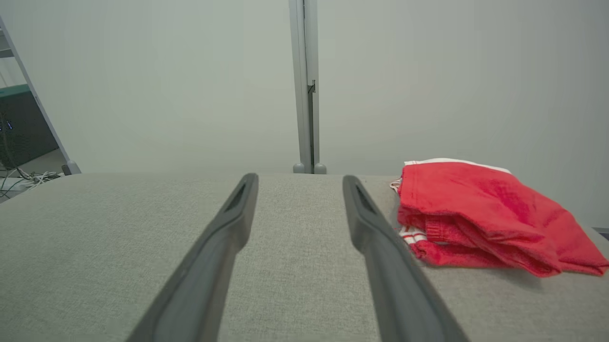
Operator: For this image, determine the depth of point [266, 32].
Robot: approx. 23.9 in
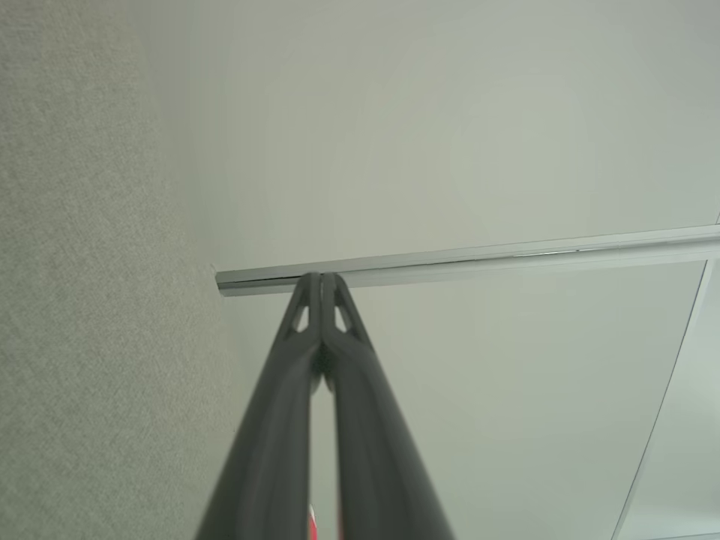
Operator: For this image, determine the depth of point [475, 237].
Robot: approx. 29.0 in
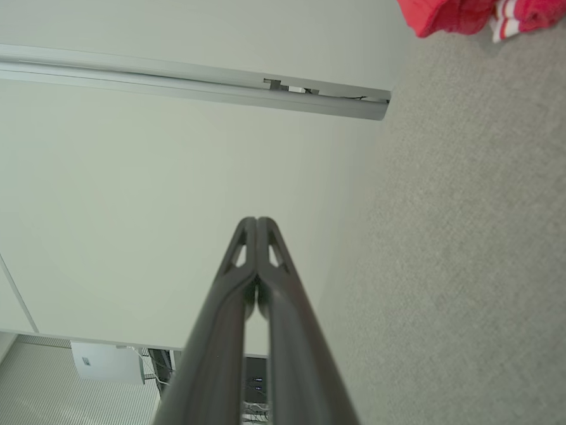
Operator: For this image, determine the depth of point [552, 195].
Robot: approx. 5.9 in
